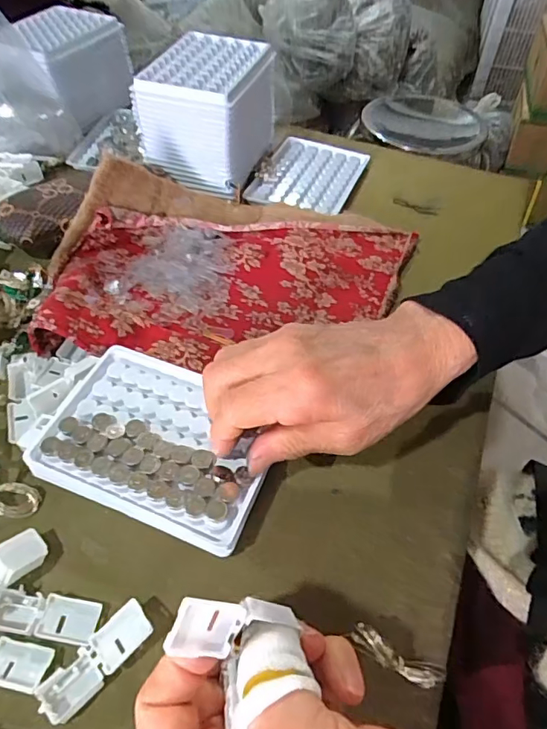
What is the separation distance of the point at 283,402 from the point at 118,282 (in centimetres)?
21.7

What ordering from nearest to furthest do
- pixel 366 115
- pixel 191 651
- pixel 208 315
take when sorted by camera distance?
pixel 191 651 < pixel 208 315 < pixel 366 115

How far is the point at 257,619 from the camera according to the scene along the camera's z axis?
19.1cm

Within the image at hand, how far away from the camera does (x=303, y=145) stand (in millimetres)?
553

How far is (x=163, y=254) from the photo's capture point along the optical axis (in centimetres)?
41.6

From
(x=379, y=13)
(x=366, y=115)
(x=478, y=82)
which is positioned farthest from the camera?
(x=478, y=82)

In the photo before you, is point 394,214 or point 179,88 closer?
point 179,88

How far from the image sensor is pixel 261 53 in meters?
0.47

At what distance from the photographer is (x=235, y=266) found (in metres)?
0.41

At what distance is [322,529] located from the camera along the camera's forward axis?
29.1 centimetres

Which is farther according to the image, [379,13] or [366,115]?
[379,13]

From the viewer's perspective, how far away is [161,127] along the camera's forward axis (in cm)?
44.8

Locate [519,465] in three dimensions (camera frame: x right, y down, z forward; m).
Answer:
(0.569, 0.234, 1.188)

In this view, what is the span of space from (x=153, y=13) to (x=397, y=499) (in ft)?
5.74

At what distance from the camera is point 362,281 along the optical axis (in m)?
0.41

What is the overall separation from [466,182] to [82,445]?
0.46 m

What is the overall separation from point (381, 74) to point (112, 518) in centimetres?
155.7

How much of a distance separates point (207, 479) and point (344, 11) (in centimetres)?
154.9

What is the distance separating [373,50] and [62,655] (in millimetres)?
1626

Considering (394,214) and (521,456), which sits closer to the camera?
(394,214)

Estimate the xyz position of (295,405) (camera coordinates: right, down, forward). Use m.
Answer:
(0.010, 0.019, 0.238)

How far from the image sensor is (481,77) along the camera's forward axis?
2.39 meters

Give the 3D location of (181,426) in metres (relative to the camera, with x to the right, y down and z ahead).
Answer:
(-0.056, 0.037, 0.306)
